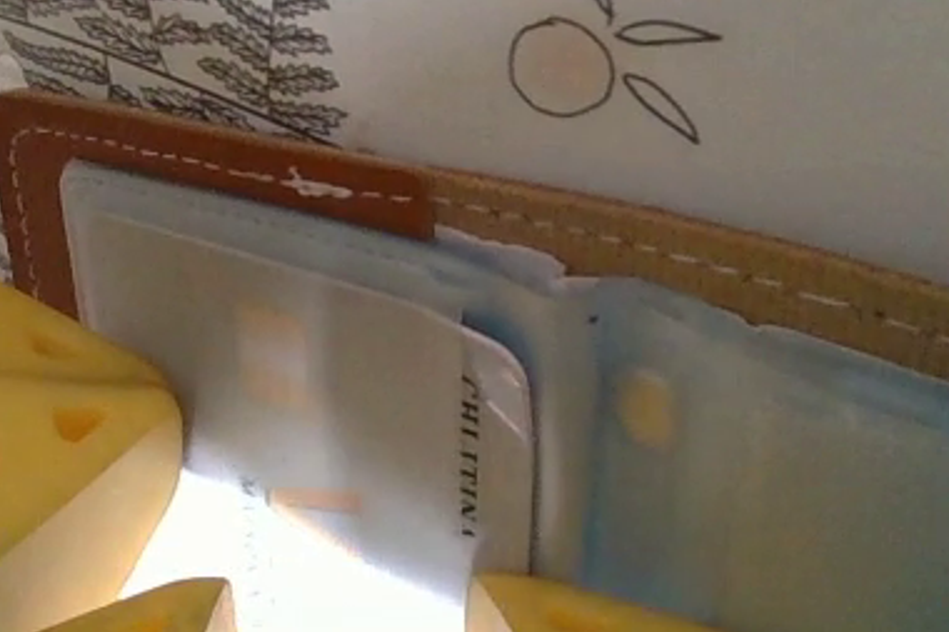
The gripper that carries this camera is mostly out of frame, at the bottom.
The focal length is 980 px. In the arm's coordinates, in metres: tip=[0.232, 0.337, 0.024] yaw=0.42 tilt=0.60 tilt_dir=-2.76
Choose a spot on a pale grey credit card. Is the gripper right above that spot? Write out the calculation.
Pale grey credit card: pixel (293, 370)
Spot straight below the gripper: (400, 574)
Offset right in the image ≈ -0.013 m
Offset up in the image ≈ 0.020 m
Image right, in the arm's axes = (cos(yaw), sin(yaw)) = (cos(0.42), sin(0.42)) = (0.913, 0.408)
Image up, in the arm's axes = (-sin(yaw), cos(yaw)) = (-0.408, 0.913)
Move = offset right · image right + offset up · image up = -0.013 · (0.913, 0.408) + 0.020 · (-0.408, 0.913) = (-0.020, 0.013) m
Goal = tip + move = (0.232, 0.337) + (-0.020, 0.013) = (0.212, 0.350) m
Length of the move = √((-0.020)² + 0.013²) = 0.024 m
Lined up (within 0.02 m)? 0.024 ≥ 0.02, so no
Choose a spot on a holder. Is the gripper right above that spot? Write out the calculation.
Holder: pixel (193, 181)
Spot straight below the gripper: (400, 574)
Offset right in the image ≈ -0.025 m
Offset up in the image ≈ 0.036 m
Image right, in the arm's axes = (cos(yaw), sin(yaw)) = (cos(0.42), sin(0.42)) = (0.913, 0.408)
Image up, in the arm's axes = (-sin(yaw), cos(yaw)) = (-0.408, 0.913)
Move = offset right · image right + offset up · image up = -0.025 · (0.913, 0.408) + 0.036 · (-0.408, 0.913) = (-0.038, 0.023) m
Goal = tip + move = (0.232, 0.337) + (-0.038, 0.023) = (0.194, 0.360) m
Length of the move = √((-0.038)² + 0.023²) = 0.044 m
Lined up (within 0.02 m)? 0.044 ≥ 0.02, so no
